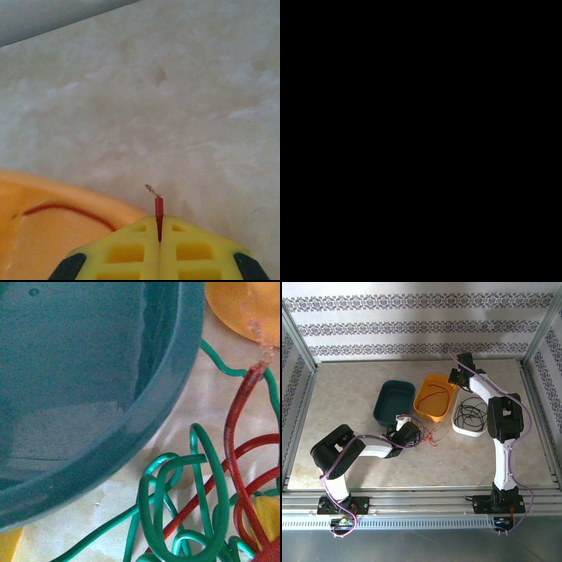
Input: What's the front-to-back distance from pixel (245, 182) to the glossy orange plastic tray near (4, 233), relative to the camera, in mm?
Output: 32mm
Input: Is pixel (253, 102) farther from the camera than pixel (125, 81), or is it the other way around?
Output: pixel (125, 81)
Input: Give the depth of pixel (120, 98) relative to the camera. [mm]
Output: 201mm
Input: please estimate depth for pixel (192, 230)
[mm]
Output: 76mm
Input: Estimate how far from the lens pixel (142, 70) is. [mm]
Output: 200mm
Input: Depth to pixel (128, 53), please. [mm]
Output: 209mm
